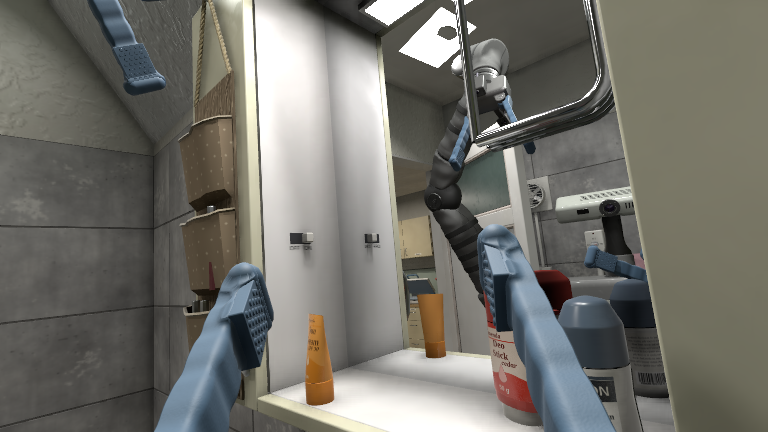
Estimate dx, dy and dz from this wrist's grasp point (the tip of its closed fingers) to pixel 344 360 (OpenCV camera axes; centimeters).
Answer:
(-5.0, 17.6, 35.0)

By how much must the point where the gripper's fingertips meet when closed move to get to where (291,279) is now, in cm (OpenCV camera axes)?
(-11.5, 5.5, 31.0)

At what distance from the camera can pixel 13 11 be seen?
3.522 ft

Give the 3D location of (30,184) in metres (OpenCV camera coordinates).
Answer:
(-0.989, -0.088, 1.039)

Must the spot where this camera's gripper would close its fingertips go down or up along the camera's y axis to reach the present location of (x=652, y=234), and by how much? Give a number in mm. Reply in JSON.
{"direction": "up", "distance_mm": 19}

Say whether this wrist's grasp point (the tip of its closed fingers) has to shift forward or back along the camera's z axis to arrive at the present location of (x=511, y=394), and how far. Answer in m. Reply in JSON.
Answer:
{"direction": "forward", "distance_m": 0.130}

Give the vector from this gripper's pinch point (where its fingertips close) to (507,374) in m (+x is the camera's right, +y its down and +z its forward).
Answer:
(0.108, 0.103, 0.133)

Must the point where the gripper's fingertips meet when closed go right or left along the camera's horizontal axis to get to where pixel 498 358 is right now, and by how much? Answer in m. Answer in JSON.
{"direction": "right", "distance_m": 0.103}

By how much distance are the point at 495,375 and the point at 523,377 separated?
0.04 m

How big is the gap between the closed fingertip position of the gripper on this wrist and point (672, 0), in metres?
0.19

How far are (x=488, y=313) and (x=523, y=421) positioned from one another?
0.285 ft

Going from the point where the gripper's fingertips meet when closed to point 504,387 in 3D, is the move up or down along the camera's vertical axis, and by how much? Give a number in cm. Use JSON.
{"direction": "down", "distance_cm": 11.6}

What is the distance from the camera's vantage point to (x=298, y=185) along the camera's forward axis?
20.31 inches

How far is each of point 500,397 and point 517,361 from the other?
0.144ft

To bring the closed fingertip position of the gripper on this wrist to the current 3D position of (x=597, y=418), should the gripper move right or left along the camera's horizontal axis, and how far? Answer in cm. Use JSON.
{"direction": "right", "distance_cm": 5.0}

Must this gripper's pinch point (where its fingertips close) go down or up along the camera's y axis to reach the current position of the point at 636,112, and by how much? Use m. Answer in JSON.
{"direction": "up", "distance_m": 0.079}

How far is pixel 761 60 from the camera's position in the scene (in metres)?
0.15

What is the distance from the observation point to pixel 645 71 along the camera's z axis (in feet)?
0.59

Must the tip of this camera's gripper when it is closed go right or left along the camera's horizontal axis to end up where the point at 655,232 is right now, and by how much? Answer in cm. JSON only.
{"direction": "right", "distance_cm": 13.4}

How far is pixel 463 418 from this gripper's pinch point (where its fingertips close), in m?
0.22
